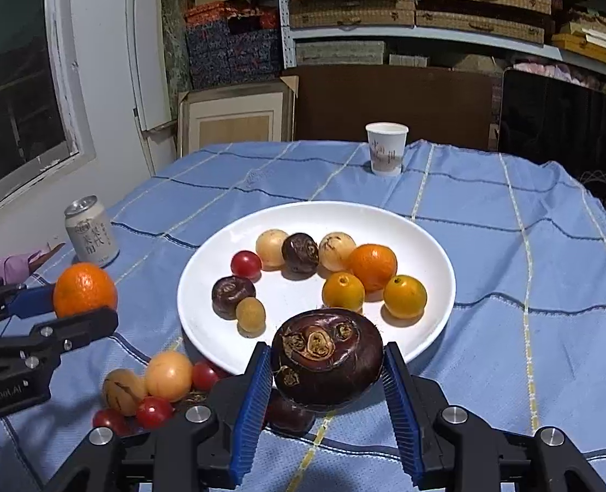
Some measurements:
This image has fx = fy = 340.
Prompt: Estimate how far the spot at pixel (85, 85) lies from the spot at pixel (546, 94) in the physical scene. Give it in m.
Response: It comes to 1.849 m.

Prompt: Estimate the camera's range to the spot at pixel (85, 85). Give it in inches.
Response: 43.8 in or so.

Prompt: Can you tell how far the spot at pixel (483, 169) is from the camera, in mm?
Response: 569 mm or so.

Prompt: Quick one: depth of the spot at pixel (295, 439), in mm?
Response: 206 mm, roughly.

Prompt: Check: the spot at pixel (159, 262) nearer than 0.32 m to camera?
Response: No.

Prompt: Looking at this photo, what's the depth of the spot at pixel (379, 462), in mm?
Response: It's roughly 182 mm from the lens.

